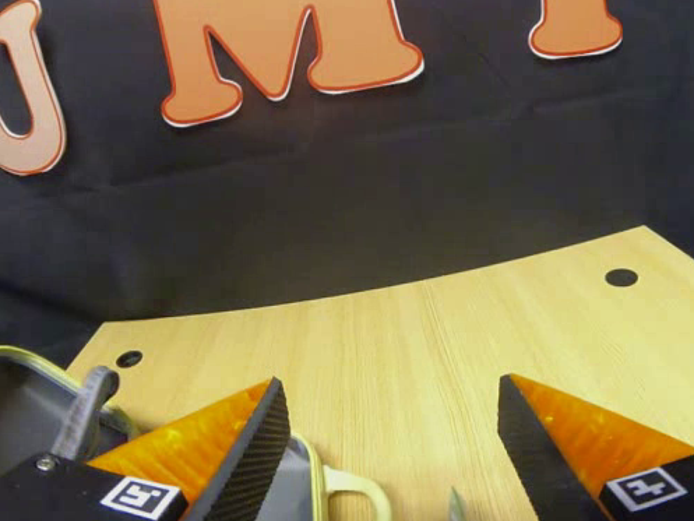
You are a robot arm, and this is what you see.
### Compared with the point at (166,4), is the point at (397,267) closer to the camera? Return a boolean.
False

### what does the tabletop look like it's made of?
Light wood or wood laminate

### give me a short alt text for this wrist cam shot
Gripper over a desk, dark backdrop with letters

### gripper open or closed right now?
Open

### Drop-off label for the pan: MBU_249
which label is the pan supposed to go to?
MBU_249

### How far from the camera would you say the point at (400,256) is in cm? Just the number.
76.3

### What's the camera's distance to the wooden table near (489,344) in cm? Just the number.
60.4

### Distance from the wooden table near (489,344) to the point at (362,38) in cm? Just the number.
50.3

